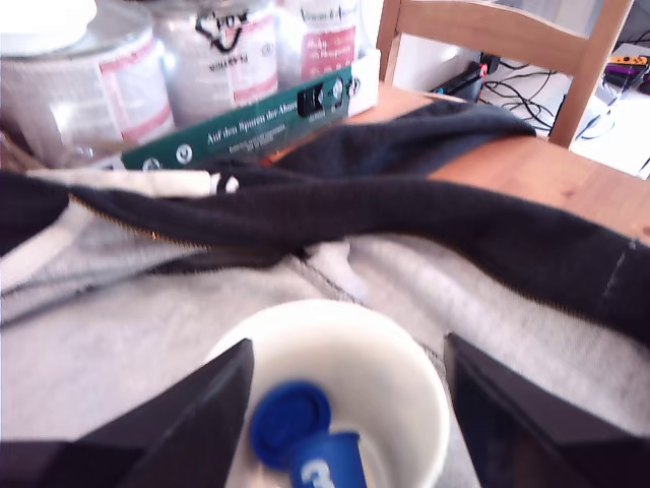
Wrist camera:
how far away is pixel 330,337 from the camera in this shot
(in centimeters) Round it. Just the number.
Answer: 19
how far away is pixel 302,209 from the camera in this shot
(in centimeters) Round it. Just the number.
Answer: 29
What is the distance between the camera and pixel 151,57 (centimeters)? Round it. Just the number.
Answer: 31
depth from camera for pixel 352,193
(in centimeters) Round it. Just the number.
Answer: 30
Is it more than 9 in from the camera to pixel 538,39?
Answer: Yes.
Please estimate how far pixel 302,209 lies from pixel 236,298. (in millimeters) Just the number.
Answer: 69
